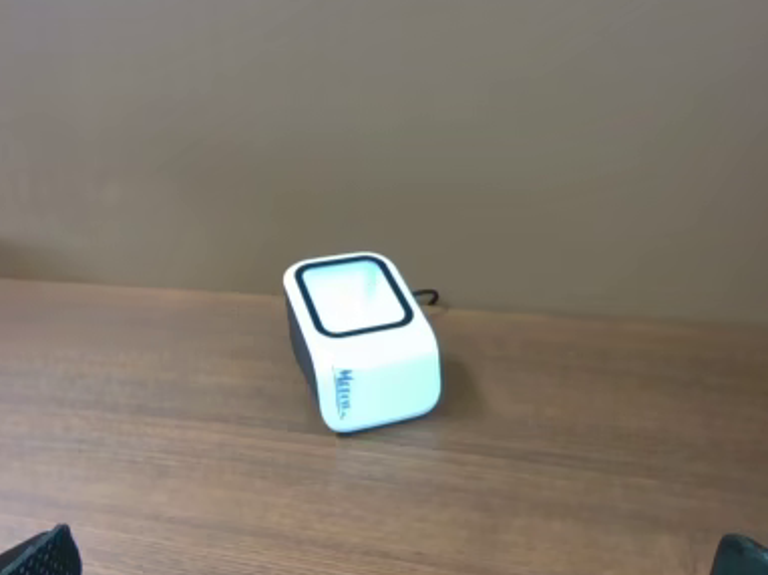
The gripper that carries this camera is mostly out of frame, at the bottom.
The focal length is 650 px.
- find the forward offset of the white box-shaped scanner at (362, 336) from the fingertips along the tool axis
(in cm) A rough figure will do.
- Approximately 33 centimetres.
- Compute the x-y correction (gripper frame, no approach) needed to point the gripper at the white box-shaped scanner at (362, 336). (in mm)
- Go 23 millimetres left and 120 millimetres down.
